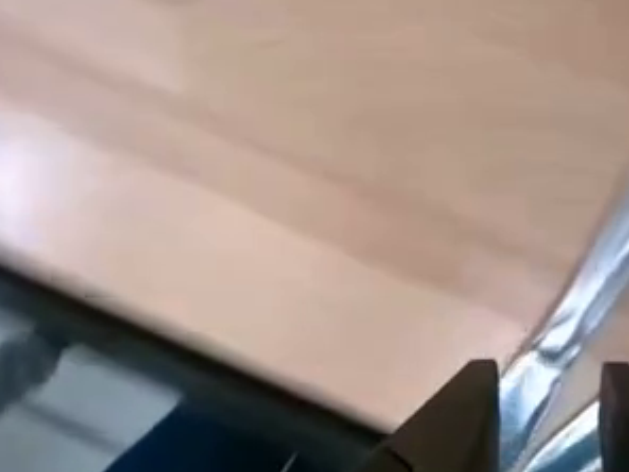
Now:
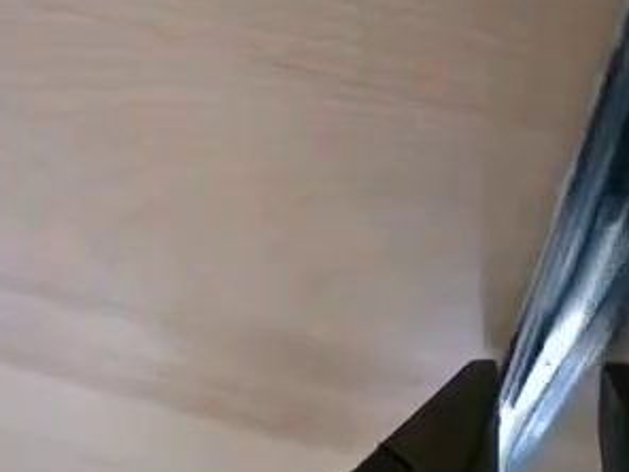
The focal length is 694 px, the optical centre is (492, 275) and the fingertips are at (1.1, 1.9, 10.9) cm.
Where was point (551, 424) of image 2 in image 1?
[615, 301]
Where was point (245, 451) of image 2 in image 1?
[392, 292]
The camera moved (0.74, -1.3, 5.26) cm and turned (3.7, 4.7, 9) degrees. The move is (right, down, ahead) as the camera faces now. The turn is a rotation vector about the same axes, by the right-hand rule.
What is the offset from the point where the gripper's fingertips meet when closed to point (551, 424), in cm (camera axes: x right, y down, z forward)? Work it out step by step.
Match in image 1: (615, 301)
Lens distortion: small
With the camera's turn undone = (615, 301) rotated by (-3.7, -4.7, -9) degrees = (564, 330)
Shift in y = 330 - 424 = -94 px
Pixels from centre = 330 - 275 = 55 px
Depth = (focal length * move down - pixels from centre * move ahead) / shift = (694 * (-1.3) - 55 * 5.26) / (-94) = (-902.2 - 289.3) / (-94) = -1191.5 / (-94) = 12.7 cm
Right of the camera = (x - centre x) * depth / focal length = (551 - 492) * 12.7 / 694 = 1.1 cm
Down from the camera = (y - centre y) * depth / focal length = (424 - 275) * 12.7 / 694 = 2.7 cm
Offset = (right, down, depth) - fingertips = (1.1, 2.7, 12.7) - (1.1, 1.9, 10.9) = (0.0, 0.8, 1.8) cm
Would closing now pinch that exact spot? maybe
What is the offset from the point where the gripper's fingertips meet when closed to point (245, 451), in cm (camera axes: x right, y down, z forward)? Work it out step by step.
Match in image 1: (392, 292)
Lens distortion: small
With the camera's turn undone = (392, 292) rotated by (-3.7, -4.7, -9) degrees = (340, 358)
Shift in x = 340 - 245 = 95 px
Pixels from centre = 340 - 492 = -152 px
Depth = (focal length * move right - pixels from centre * move ahead) / shift = (694 * 0.74 - (-152) * 5.26) / 95 = (513.56 - (-799.52)) / 95 = 1313.08 / 95 = 13.8 cm
Right of the camera = (x - centre x) * depth / focal length = (245 - 492) * 13.8 / 694 = -4.9 cm
Down from the camera = (y - centre y) * depth / focal length = (451 - 275) * 13.8 / 694 = 3.5 cm
Offset = (right, down, depth) - fingertips = (-4.9, 3.5, 13.8) - (1.1, 1.9, 10.9) = (-6.0, 1.6, 2.9) cm
Would closing now pinch that exact spot? no
